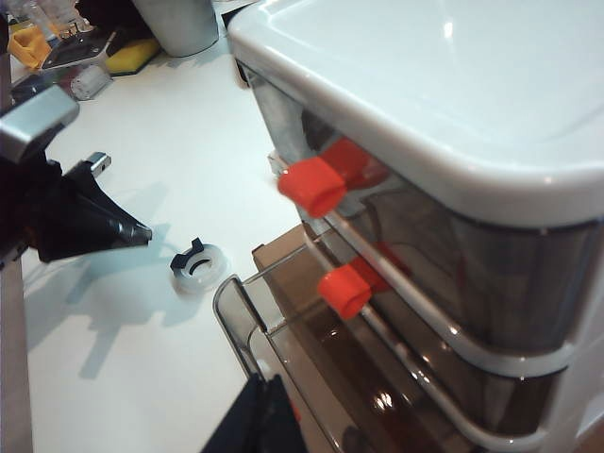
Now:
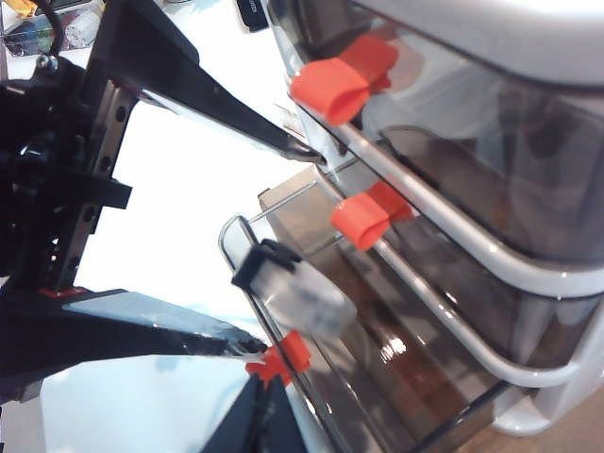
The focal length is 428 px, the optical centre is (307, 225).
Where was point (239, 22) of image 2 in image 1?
[236, 77]
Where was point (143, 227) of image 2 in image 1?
[141, 278]
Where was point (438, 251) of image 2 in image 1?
[415, 323]
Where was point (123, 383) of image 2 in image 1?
[117, 439]
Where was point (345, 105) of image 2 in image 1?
[325, 200]
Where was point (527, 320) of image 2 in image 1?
[493, 394]
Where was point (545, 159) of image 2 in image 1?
[487, 269]
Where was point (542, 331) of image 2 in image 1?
[507, 404]
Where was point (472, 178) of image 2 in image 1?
[433, 272]
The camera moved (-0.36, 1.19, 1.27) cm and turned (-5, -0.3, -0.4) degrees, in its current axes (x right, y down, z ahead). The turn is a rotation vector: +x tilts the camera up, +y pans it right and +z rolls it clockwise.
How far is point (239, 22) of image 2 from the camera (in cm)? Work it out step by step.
In image 1: (236, 77)
Lens distortion: small
With the camera's turn undone = (236, 77) rotated by (5, 0.3, 0.4) degrees = (237, 33)
Parallax in y = 33 - 22 = 11 px
Pixels from centre = 33 - 225 = -192 px
Depth = (focal length * move down - pixels from centre * move ahead) / parallax = (428 * 1.19 - (-192) * 1.27) / 11 = (509.32 - (-243.84)) / 11 = 753.16 / 11 = 68.5 cm
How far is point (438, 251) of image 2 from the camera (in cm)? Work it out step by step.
In image 1: (415, 323)
Lens distortion: small
With the camera's turn undone = (415, 323) rotated by (5, 0.3, 0.4) degrees = (415, 285)
Parallax in y = 285 - 251 = 34 px
Pixels from centre = 285 - 225 = 60 px
Depth = (focal length * move down - pixels from centre * move ahead) / parallax = (428 * 1.19 - 60 * 1.27) / 34 = (509.32 - 76.2) / 34 = 433.12 / 34 = 12.7 cm
